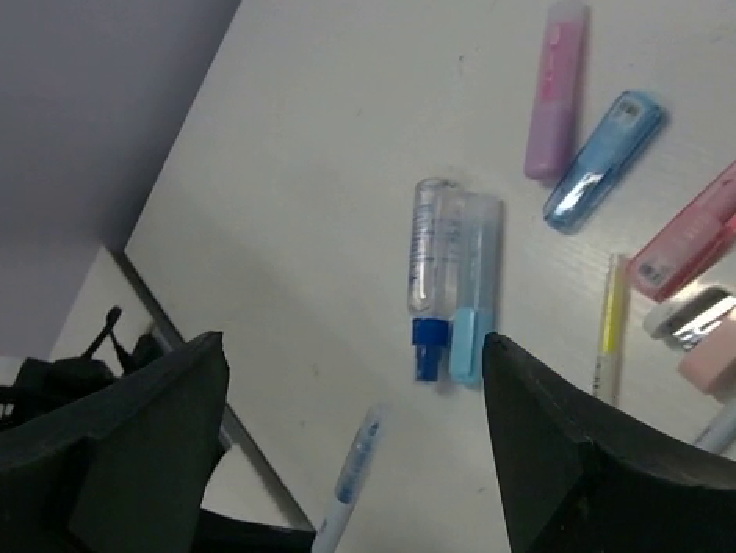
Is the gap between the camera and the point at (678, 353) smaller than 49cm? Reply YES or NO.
YES
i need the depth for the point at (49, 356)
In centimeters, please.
81cm
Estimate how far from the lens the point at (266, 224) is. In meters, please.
0.56m
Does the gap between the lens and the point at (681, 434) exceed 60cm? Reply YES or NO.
NO
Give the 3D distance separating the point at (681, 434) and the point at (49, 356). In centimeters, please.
77cm
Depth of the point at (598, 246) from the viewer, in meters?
0.33m
